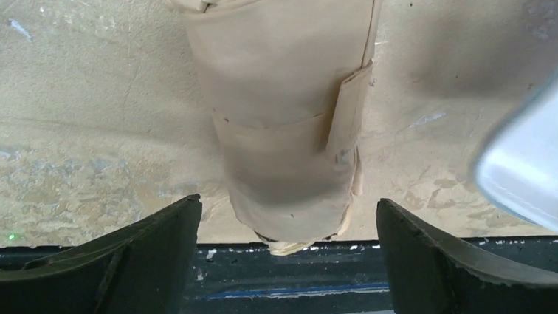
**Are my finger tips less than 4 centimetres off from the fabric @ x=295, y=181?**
Yes.

